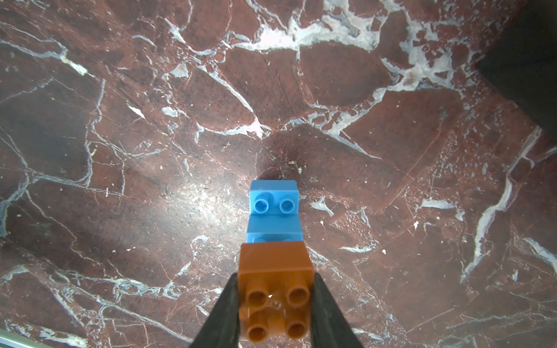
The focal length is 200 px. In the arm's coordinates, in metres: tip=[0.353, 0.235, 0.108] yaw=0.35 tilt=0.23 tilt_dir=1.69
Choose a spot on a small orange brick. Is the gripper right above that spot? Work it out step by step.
Small orange brick: at (276, 271)
Going straight down, the gripper lands at: (275, 282)
Error right in the image: about 0.000 m
Error up in the image: about 0.016 m
Image right, in the arm's axes = (cos(yaw), sin(yaw)) = (cos(0.35), sin(0.35)) = (0.939, 0.343)
Image up, in the arm's axes = (-sin(yaw), cos(yaw)) = (-0.343, 0.939)
Move = error right * image right + error up * image up = 0.000 * (0.939, 0.343) + 0.016 * (-0.343, 0.939) = (-0.005, 0.015) m
New position = tip + move = (0.353, 0.235) + (-0.005, 0.015) = (0.348, 0.250) m
Distance to move = sqrt((-0.005)^2 + 0.015^2) = 0.016 m
Lined up (within 0.02 m)? 0.016 < 0.02, so yes
